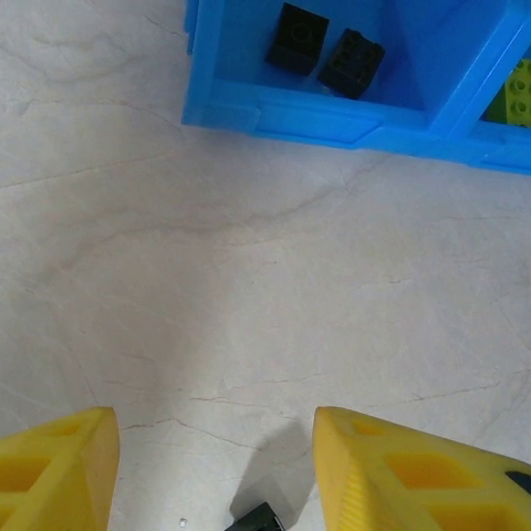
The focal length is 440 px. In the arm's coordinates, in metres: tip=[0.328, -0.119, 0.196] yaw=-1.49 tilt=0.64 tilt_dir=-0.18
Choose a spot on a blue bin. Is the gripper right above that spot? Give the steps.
Blue bin: at (453, 50)
Where the gripper would land: (157, 371)
Error right in the image: about 0.150 m
Error up in the image: about 0.173 m
Image right, in the arm's axes = (cos(yaw), sin(yaw)) = (cos(-1.49), sin(-1.49)) = (0.081, -0.997)
Image up, in the arm's axes = (-sin(yaw), cos(yaw)) = (0.997, 0.081)
Move = error right * image right + error up * image up = 0.150 * (0.081, -0.997) + 0.173 * (0.997, 0.081) = (0.185, -0.136) m
New position = tip + move = (0.328, -0.119) + (0.185, -0.136) = (0.513, -0.255) m
Distance to move = sqrt(0.185^2 + (-0.136)^2) = 0.230 m
Lined up (within 0.02 m)? 0.230 >= 0.02, so no
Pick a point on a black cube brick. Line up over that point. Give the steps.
Black cube brick: at (295, 50)
Where the gripper would land: (157, 371)
Error right in the image: about 0.083 m
Error up in the image: about 0.202 m
Image right, in the arm's axes = (cos(yaw), sin(yaw)) = (cos(-1.49), sin(-1.49)) = (0.081, -0.997)
Image up, in the arm's axes = (-sin(yaw), cos(yaw)) = (0.997, 0.081)
Move = error right * image right + error up * image up = 0.083 * (0.081, -0.997) + 0.202 * (0.997, 0.081) = (0.208, -0.066) m
New position = tip + move = (0.328, -0.119) + (0.208, -0.066) = (0.536, -0.185) m
Distance to move = sqrt(0.208^2 + (-0.066)^2) = 0.218 m
Already lined up (within 0.02 m)? 0.218 >= 0.02, so no
